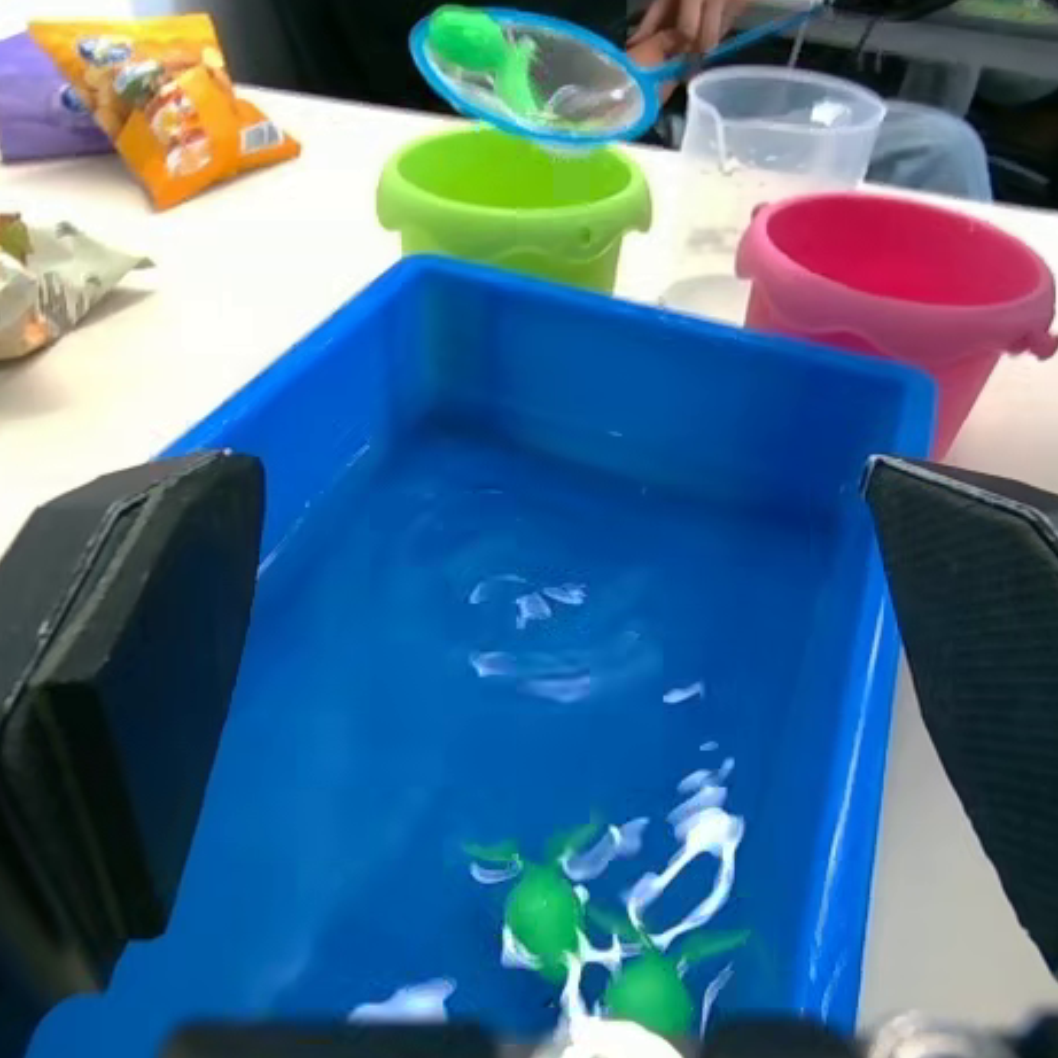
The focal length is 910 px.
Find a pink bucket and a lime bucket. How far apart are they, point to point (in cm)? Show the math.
Pink bucket: pixel (912, 306), depth ≈ 31.6 cm
Lime bucket: pixel (554, 221), depth ≈ 36.7 cm
Difference across the image ≈ 13.2 cm
Depth difference = 36.7 − 31.6 = 5.1 cm
Total distance = √(difference across the image² + depth difference²) = √(13.2² + 5.1²) = 14.2 cm
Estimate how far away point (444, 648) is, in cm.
28.9
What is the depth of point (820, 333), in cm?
33.1
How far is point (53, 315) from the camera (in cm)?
44.8
